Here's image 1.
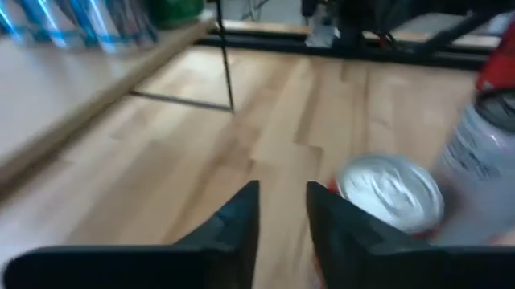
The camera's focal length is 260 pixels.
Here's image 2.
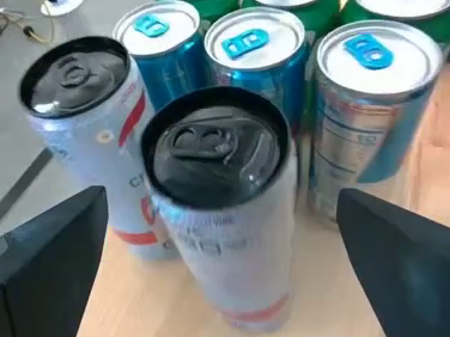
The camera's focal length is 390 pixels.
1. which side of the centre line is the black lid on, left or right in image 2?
Left.
